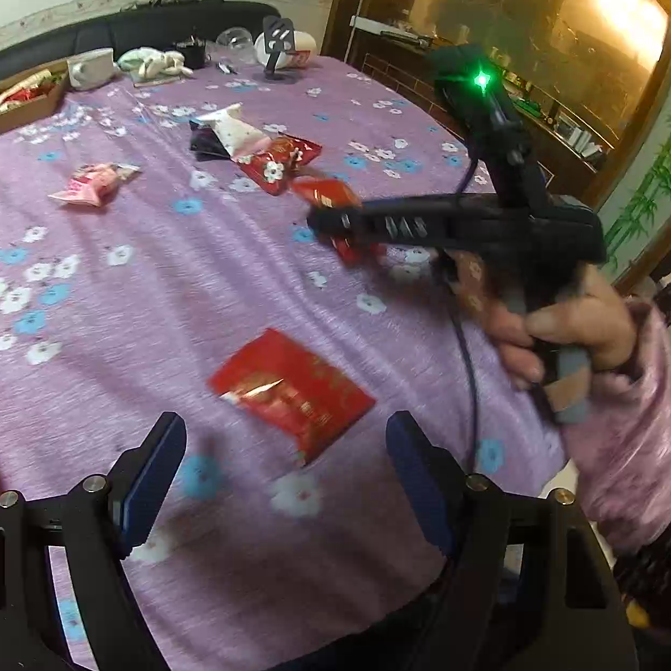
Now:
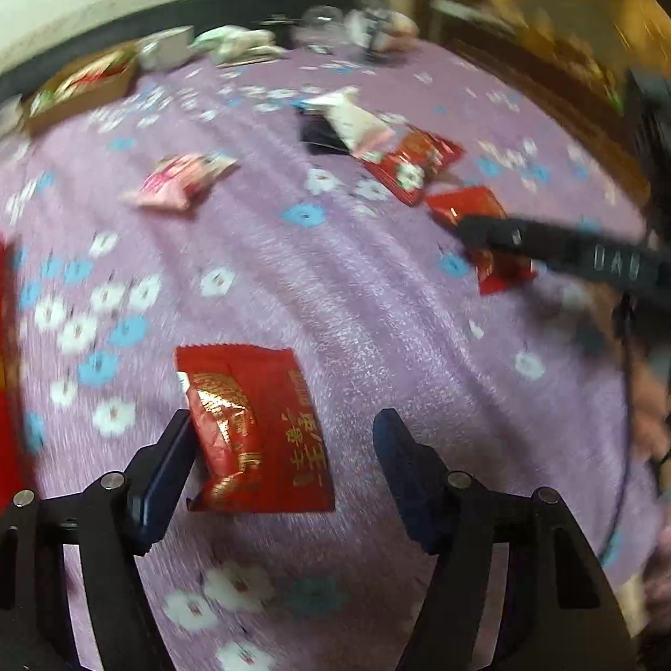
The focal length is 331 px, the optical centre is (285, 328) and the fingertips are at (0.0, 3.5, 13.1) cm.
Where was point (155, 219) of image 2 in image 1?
[75, 214]
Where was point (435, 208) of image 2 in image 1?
[290, 193]
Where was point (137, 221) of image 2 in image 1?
[61, 216]
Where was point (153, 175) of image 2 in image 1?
[74, 180]
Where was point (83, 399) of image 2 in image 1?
[20, 344]
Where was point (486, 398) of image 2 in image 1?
[327, 325]
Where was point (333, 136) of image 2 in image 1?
[218, 145]
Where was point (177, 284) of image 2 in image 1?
[91, 258]
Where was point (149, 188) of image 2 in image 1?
[70, 190]
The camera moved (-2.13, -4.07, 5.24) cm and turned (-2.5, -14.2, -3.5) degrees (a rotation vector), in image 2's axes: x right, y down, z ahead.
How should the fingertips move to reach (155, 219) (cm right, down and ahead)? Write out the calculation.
Same point in image 1: (75, 214)
Lens distortion: too large to triangulate
Depth ≈ 19.6 cm
Right of the camera ≈ -8.5 cm
Down from the camera ≈ -7.2 cm
From the fingertips = (right, down, depth) - fingertips = (-8.5, -7.2, 19.6) - (0.0, 3.5, 13.1) = (-8.5, -10.7, 6.5) cm
Between the fingers? no
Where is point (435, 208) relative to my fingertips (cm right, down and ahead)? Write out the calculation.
Same point in image 1: (290, 193)
Lens distortion: too large to triangulate
Depth ≈ 18.1 cm
Right of the camera ≈ 9.3 cm
Down from the camera ≈ -7.5 cm
From the fingertips = (right, down, depth) - fingertips = (9.3, -7.5, 18.1) - (0.0, 3.5, 13.1) = (9.3, -11.0, 5.0) cm
Between the fingers? no
